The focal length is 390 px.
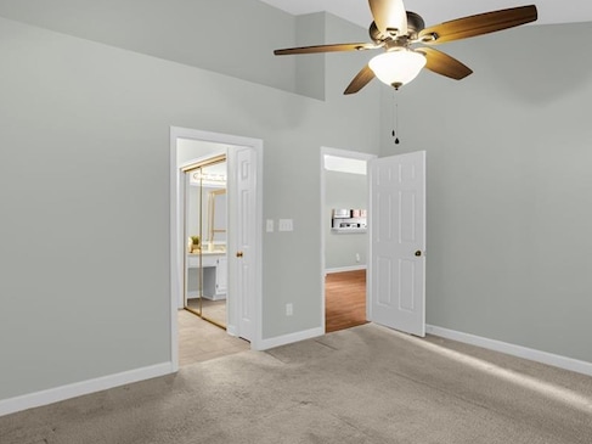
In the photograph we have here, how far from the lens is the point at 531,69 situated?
135 inches

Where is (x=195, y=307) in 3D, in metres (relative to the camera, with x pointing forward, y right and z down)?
(5.71, -1.45, 1.24)

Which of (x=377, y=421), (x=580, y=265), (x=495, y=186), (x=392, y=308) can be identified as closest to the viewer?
(x=377, y=421)

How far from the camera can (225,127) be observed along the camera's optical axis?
11.8 feet

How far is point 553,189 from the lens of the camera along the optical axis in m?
3.29

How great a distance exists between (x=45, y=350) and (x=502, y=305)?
3.84m

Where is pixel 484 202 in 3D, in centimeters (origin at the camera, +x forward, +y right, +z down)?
(379, 189, -19)

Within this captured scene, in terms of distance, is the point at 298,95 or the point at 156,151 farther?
the point at 298,95

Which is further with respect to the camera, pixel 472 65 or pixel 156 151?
pixel 472 65

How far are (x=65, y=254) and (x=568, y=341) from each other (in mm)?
4092

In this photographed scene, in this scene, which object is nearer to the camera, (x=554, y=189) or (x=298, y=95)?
(x=554, y=189)

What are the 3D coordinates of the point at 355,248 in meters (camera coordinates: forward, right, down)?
(9.76, 1.52, 0.68)

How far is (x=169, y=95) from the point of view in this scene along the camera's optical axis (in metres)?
3.30

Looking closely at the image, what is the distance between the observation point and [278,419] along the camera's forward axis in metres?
2.51

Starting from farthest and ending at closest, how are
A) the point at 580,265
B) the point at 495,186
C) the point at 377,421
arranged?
the point at 495,186 → the point at 580,265 → the point at 377,421

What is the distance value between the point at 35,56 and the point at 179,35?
1403mm

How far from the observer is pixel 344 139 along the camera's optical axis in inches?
176

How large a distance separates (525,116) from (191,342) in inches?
156

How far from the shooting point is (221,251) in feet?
19.4

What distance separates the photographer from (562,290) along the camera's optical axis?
3.25m

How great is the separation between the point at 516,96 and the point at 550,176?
828 mm

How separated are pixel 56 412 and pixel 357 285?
5.60 m

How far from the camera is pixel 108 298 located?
9.98ft
